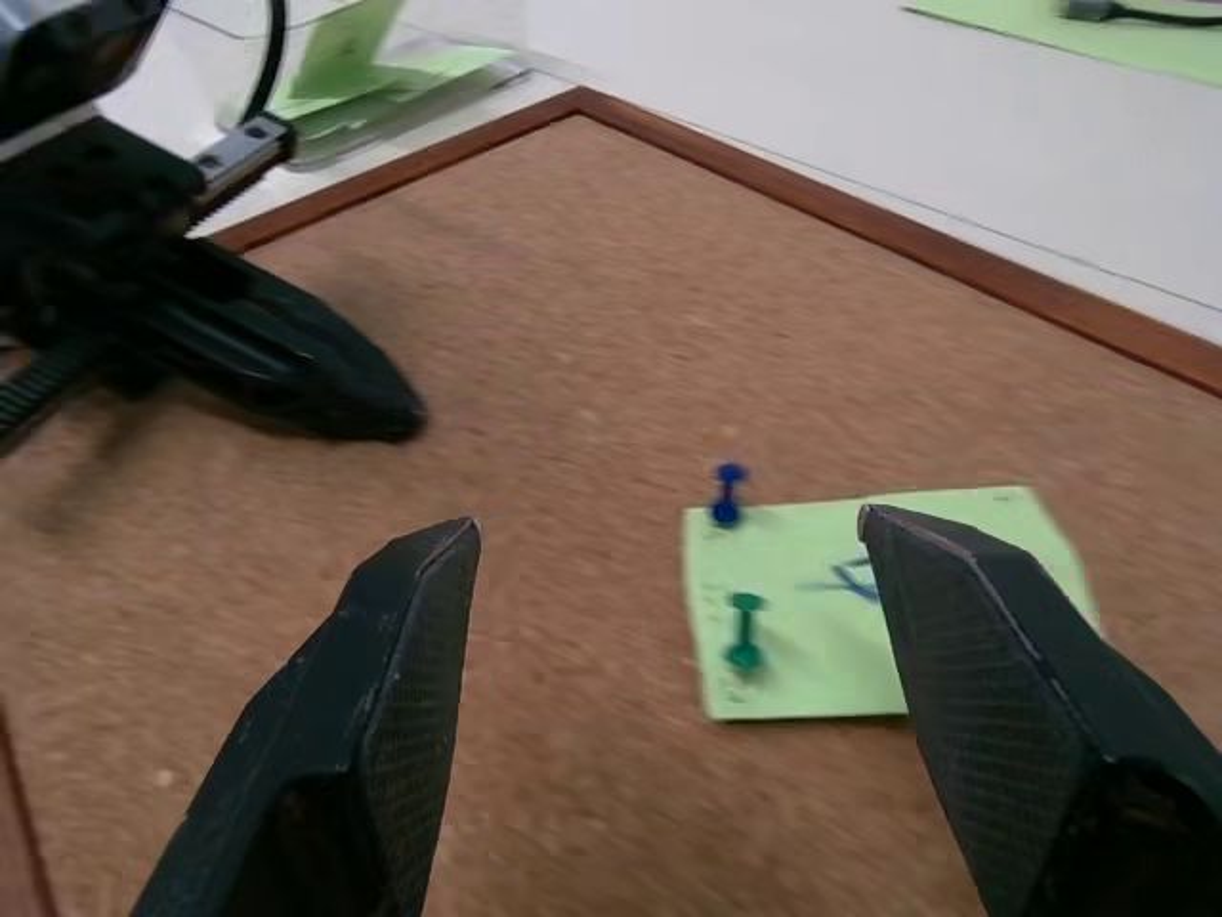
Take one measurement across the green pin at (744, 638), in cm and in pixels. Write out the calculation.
True span ≈ 1.6 cm
Opposite edges: (744, 593), (744, 673)
Span in the image = 673 - 593 = 80 px
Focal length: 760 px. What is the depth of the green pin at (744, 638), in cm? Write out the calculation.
Distance from the camera = focal length · true span / span in the image = 760 · 1.6 / 80 = 15.2 cm
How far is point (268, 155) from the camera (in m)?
0.210
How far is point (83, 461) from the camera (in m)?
0.198
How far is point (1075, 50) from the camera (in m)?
0.370
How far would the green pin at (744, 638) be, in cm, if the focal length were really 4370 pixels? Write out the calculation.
Distance from the camera = focal length · true span / span in the image = 4370 · 1.6 / 80 = 87.4 cm
